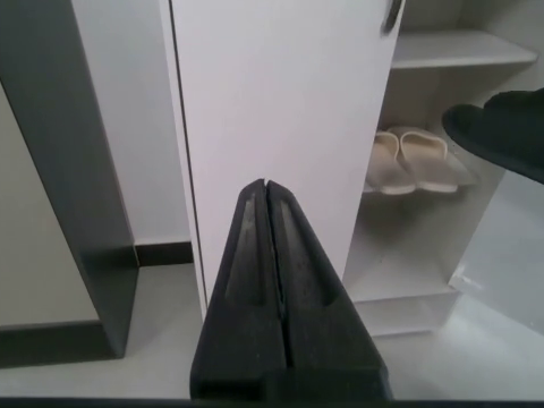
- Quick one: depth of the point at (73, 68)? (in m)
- I'd estimate 0.667 m.
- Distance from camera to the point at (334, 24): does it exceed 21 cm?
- yes
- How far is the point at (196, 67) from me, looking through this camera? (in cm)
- It's roughly 48.2 cm from the lens.
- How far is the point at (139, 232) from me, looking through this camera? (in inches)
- Roughly 40.4 in from the viewpoint.
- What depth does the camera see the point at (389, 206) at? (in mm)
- Approximately 1058 mm.
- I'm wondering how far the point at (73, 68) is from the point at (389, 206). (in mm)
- Just about 842 mm.
